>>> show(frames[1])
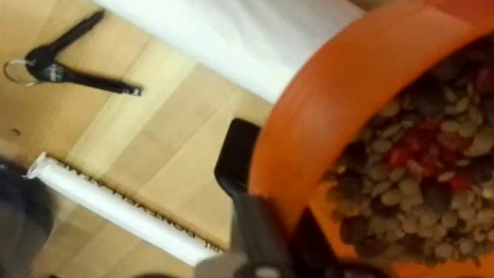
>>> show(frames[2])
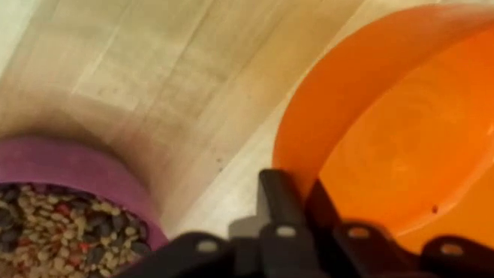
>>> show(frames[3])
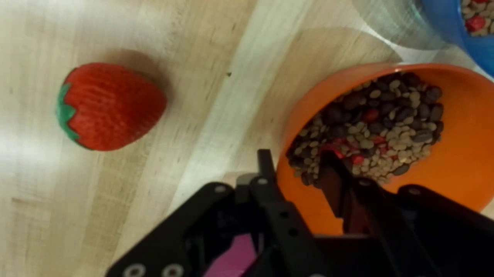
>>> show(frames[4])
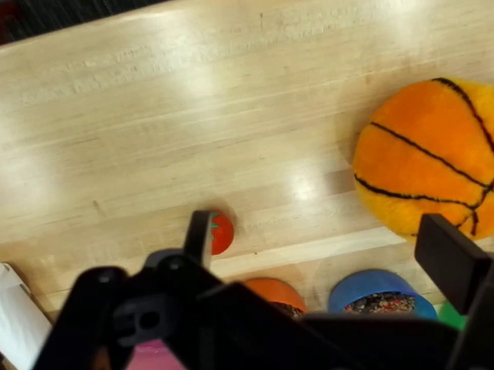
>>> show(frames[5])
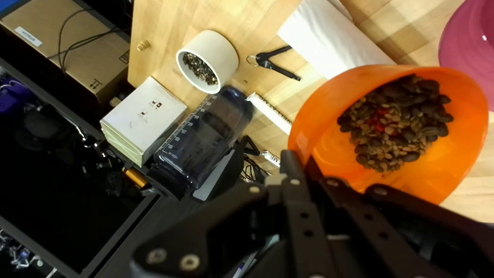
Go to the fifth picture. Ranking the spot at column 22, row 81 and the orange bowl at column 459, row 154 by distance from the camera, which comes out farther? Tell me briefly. Farther: the spot at column 22, row 81
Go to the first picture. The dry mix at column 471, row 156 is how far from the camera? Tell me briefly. I'd estimate 208 millimetres.
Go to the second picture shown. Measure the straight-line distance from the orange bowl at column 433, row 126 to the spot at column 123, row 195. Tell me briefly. Best guess: 119 millimetres.
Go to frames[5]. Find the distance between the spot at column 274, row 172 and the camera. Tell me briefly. Maybe 672 millimetres.
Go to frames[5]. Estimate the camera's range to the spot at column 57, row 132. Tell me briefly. Close to 1070 millimetres.
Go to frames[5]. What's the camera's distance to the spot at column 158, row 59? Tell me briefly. Estimated at 590 millimetres.
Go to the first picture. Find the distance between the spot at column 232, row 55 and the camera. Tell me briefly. Its depth is about 291 millimetres.
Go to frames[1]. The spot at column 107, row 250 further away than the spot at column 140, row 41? Yep.
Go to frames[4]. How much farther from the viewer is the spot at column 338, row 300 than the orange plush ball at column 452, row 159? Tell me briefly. Just about 165 millimetres.
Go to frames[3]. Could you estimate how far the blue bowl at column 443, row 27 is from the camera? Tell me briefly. Roughly 131 millimetres.
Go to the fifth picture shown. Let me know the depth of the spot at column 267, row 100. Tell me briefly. I'd estimate 479 millimetres.
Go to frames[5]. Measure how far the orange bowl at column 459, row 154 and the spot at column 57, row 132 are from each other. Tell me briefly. It's about 1234 millimetres.
